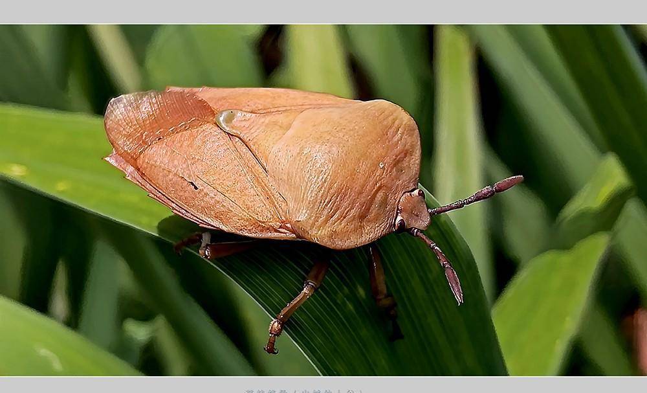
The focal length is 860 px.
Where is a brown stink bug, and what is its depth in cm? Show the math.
Position in the image: (283, 171)
Opposite edges: (105, 123), (519, 181)
Apparent span = √((519 - 105)² + (181 - 123)²) = 418 px
Physical span ≈ 3.2 cm
Depth = focal length × physical span / apparent span = 860 × 3.2 / 418 = 6.6 cm
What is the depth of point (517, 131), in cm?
8.4
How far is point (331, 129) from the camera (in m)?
0.066
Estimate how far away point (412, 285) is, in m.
0.070
